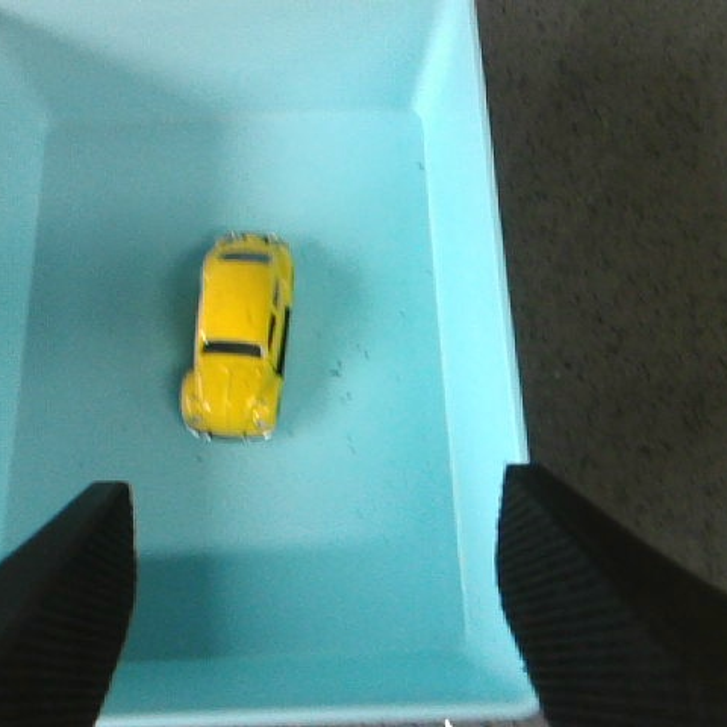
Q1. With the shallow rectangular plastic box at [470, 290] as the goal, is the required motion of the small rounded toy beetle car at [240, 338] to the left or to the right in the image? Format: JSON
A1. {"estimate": "right"}

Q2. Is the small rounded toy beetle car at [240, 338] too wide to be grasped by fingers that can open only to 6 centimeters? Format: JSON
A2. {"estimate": false}

